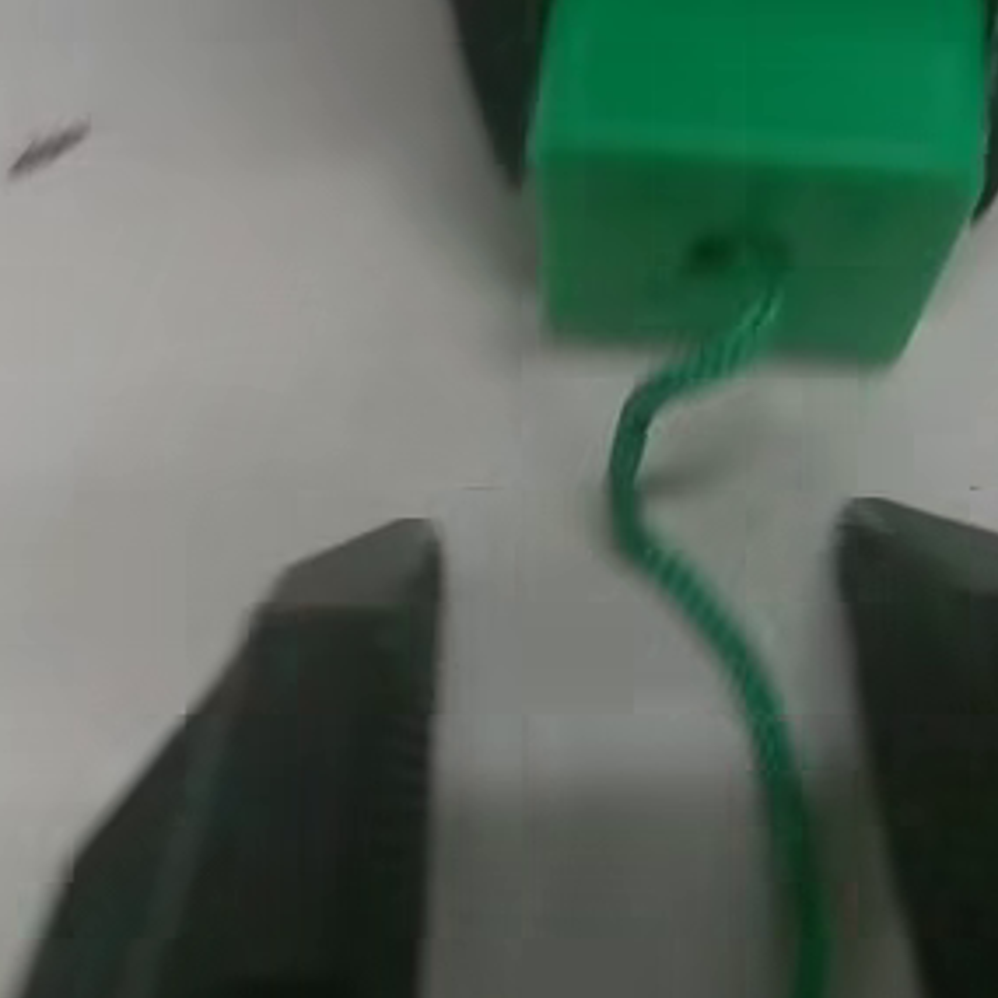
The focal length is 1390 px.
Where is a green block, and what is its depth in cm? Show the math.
Pixel: (768, 40)
Endpoints: (545, 72), (986, 96)
Apparent size = sqrt((986 - 545)^2 + (96 - 72)^2) = 442 px
Physical size ≈ 2.8 cm
Depth = focal length * physical size / apparent size = 1390 * 2.8 / 442 = 8.8 cm
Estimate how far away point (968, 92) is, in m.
0.086
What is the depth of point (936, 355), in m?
0.109
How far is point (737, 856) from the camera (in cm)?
9.3
